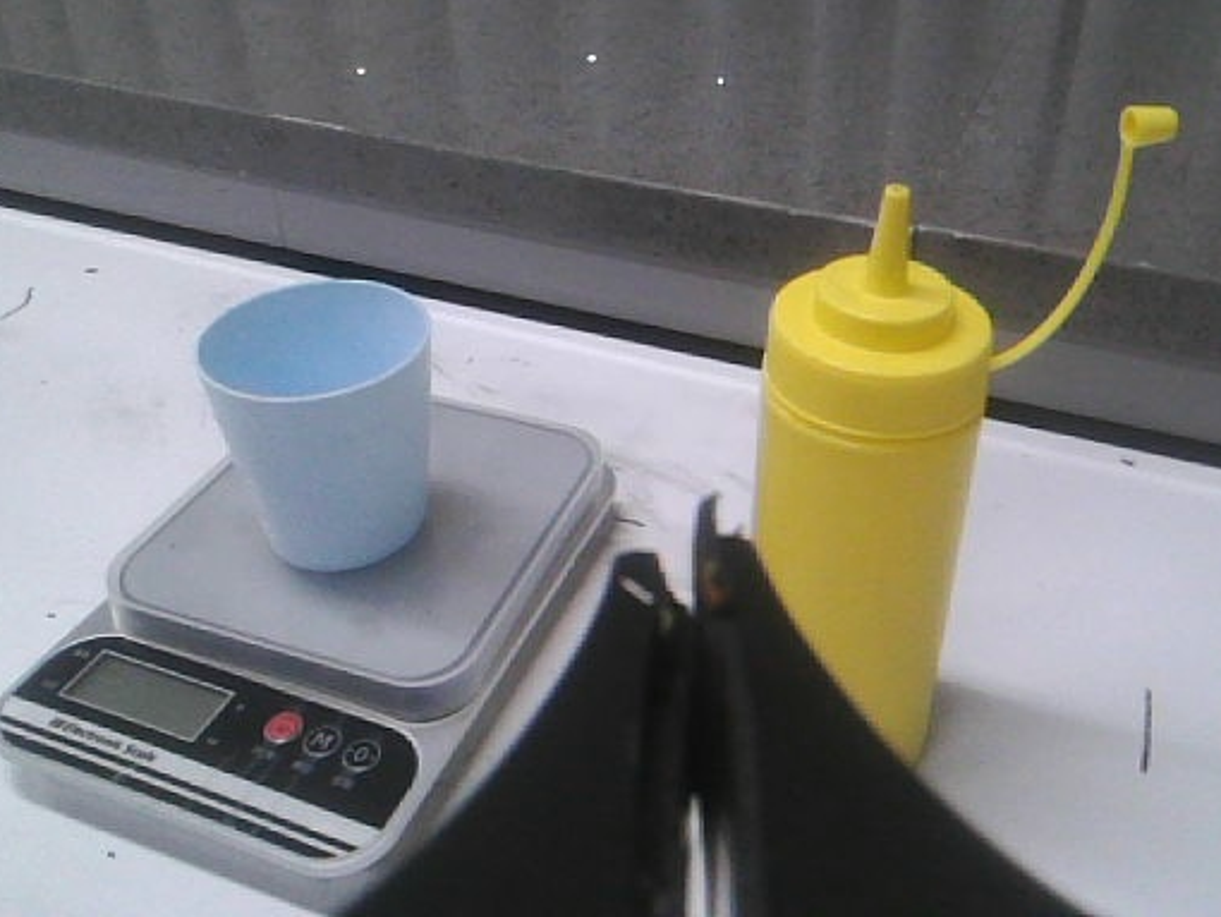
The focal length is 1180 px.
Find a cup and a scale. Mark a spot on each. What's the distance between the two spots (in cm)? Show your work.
Cup: at (314, 367), depth ≈ 41.7 cm
Scale: at (254, 714), depth ≈ 38.0 cm
Difference in the image plane ≈ 10.9 cm
Depth difference = 41.7 − 38.0 = 3.7 cm
Distance = √(difference in the image plane² + depth difference²) = √(10.9² + 3.7²) = 11.5 cm
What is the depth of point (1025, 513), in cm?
50.4
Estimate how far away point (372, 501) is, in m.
0.396
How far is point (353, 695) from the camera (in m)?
0.383
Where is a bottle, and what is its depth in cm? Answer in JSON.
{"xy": [877, 355], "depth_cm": 30.5}
